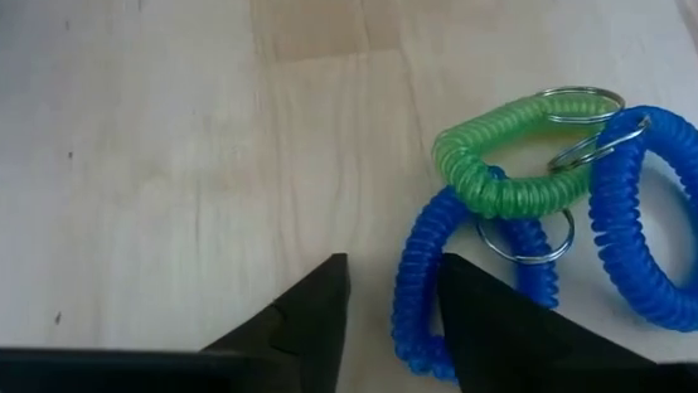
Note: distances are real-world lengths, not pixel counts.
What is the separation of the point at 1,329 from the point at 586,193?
15.4cm

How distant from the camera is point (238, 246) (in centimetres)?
10.7

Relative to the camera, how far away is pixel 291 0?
0.127m

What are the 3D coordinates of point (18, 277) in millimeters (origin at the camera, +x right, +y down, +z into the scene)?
(-87, 21, 105)

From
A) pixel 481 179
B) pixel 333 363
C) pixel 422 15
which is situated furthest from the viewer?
pixel 422 15

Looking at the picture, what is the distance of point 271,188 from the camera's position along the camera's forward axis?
111 mm

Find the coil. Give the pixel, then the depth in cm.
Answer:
[413,307], 9.8 cm

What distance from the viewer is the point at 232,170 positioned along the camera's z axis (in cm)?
11.3

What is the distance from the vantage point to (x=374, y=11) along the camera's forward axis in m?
0.126

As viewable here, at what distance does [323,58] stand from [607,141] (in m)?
0.080

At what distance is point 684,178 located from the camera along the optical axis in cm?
10.9

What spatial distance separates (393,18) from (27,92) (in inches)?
4.38

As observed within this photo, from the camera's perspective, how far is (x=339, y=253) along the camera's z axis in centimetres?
10.5

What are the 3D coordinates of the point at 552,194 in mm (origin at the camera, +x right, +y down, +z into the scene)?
(51, 0, 103)

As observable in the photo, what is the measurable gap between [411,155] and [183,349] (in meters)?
0.078

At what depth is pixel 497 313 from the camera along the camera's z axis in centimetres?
7.1

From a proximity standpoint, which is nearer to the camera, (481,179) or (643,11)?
(481,179)

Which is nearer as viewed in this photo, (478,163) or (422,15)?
(478,163)
